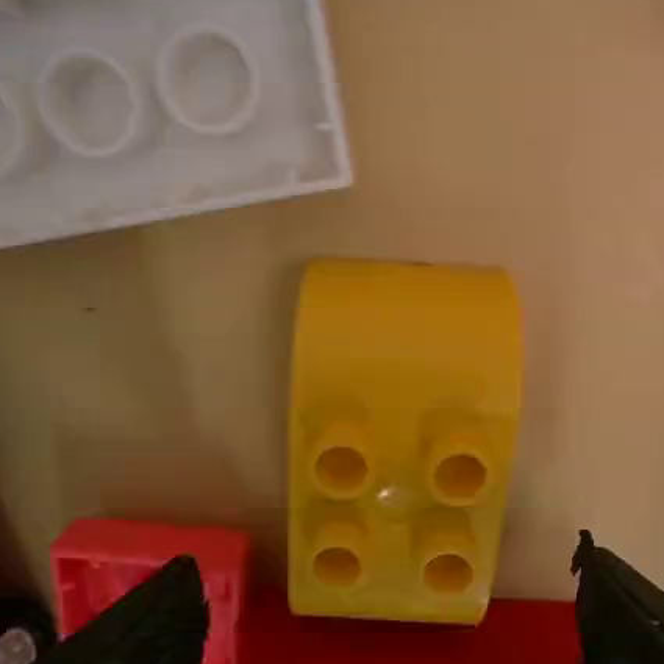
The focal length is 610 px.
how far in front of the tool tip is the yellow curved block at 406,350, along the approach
8 mm.
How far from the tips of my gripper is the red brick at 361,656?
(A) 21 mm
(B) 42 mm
(A)
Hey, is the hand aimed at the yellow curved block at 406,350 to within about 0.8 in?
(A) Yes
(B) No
(B)
